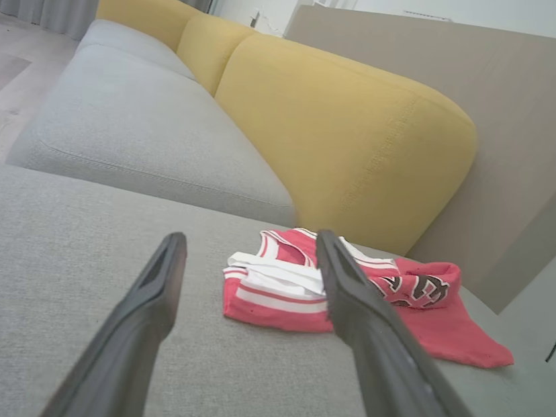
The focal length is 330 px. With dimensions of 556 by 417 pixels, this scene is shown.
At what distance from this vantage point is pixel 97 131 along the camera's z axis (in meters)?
0.55

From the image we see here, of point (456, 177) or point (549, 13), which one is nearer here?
point (456, 177)

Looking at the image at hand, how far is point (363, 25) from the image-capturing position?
4.232ft

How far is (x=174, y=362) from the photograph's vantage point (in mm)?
220

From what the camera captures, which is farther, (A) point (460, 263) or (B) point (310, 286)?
(A) point (460, 263)

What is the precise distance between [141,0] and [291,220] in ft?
8.01

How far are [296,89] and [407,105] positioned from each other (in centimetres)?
37.7

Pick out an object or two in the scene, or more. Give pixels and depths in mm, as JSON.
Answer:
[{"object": "yellow cushion", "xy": [343, 146], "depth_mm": 748}, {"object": "beige panel", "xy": [523, 125], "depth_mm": 767}]

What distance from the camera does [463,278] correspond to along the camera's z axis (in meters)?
0.81

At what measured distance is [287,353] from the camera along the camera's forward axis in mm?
277

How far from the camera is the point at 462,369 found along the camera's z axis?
1.269 ft

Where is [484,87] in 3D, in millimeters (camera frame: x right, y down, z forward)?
(514, -302, 855)

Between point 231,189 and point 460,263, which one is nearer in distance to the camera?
point 231,189

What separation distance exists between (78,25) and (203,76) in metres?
2.10

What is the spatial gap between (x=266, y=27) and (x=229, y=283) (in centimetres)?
208.5

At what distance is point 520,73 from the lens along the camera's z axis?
792 millimetres

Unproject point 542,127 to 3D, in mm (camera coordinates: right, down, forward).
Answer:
(564, -172, 733)

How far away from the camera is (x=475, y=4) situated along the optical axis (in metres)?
1.22
